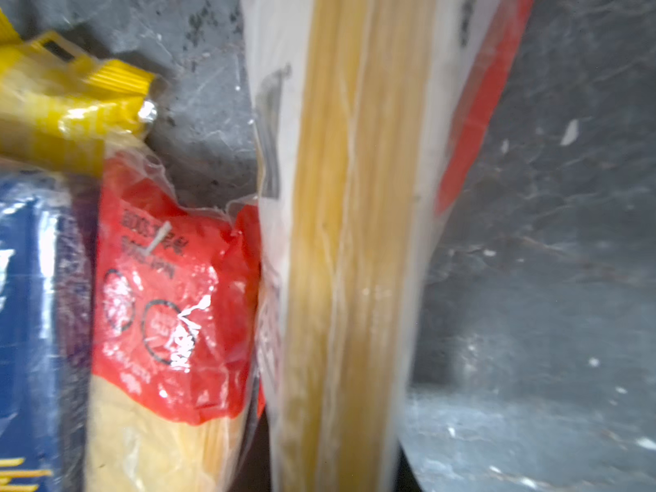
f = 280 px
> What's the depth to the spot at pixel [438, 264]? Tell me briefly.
About 0.101 metres from the camera.
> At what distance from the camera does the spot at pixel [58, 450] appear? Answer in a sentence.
It's about 0.120 metres away.
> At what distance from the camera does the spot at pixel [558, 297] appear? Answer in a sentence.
It's 0.094 metres away.
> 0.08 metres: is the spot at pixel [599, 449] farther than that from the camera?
yes
